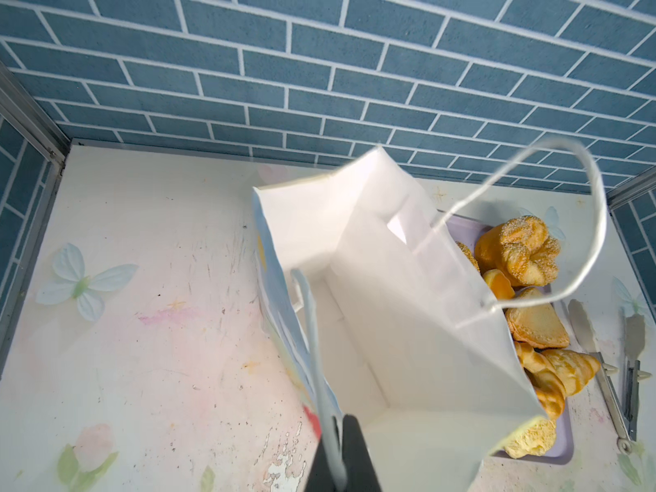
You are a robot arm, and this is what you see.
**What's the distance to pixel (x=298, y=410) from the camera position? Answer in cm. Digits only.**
38.0

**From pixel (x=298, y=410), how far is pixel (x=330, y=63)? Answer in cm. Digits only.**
45.1

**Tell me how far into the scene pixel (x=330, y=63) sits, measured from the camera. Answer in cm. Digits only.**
39.4

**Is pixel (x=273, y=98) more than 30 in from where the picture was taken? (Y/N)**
N

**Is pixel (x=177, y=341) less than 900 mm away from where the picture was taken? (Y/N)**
Y

